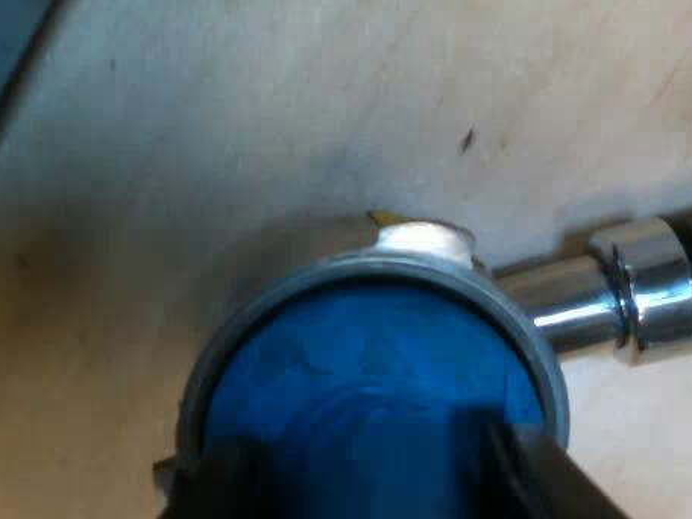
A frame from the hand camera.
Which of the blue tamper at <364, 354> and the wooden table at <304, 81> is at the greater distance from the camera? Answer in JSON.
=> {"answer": "wooden table"}
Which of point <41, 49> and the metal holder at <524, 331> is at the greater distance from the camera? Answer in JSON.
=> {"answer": "point <41, 49>"}
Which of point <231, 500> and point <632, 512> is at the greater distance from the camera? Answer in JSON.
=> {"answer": "point <632, 512>"}
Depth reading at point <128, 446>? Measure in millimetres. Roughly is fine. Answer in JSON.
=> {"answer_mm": 174}
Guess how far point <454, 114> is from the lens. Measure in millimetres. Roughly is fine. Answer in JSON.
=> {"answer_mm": 181}
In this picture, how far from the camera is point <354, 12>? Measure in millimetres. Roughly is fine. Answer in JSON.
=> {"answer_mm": 180}
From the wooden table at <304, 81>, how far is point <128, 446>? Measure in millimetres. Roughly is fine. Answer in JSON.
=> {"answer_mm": 78}
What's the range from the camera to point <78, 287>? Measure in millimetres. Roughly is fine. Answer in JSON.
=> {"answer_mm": 174}
